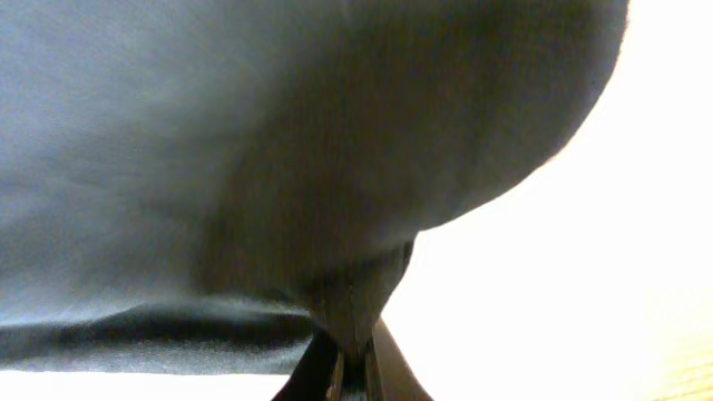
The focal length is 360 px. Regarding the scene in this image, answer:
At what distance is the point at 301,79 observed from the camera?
11.1 centimetres

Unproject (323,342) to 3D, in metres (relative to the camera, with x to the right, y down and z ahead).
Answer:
(-0.006, 0.029, 0.073)

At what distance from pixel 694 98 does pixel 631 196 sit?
0.032 meters

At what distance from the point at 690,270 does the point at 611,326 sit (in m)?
0.034

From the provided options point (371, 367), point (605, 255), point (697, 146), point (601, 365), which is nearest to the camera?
point (371, 367)

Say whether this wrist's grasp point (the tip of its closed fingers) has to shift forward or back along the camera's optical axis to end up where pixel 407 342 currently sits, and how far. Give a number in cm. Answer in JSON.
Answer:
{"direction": "forward", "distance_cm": 6.0}

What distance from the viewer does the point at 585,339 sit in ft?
0.479

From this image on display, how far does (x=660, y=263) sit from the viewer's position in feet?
0.412

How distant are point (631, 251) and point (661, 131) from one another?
0.043 metres

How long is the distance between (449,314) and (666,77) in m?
0.104

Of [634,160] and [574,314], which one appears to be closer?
[634,160]

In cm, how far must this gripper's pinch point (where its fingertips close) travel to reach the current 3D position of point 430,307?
5.9

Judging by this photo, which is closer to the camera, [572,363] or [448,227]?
[448,227]

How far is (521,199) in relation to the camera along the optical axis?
0.119 meters

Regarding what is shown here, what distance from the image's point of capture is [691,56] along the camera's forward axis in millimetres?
94

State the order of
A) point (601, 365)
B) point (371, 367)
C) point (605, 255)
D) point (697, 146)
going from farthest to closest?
point (601, 365), point (605, 255), point (697, 146), point (371, 367)

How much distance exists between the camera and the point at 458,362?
0.519 ft

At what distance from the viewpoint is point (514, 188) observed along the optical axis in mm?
119

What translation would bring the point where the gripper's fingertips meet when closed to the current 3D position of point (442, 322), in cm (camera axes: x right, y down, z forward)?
(3.7, 1.6, 5.3)

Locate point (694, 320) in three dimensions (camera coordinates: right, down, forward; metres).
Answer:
(0.129, 0.046, 0.136)

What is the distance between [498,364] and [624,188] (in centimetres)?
9.0

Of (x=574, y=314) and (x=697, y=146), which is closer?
(x=697, y=146)

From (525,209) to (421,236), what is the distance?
1.41 inches

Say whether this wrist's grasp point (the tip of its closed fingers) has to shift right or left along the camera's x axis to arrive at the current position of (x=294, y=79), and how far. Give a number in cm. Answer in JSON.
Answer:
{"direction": "left", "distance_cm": 1.8}

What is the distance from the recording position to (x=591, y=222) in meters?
0.120

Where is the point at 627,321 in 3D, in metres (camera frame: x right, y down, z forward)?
(0.107, 0.048, 0.139)

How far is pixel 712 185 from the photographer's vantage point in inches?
4.35
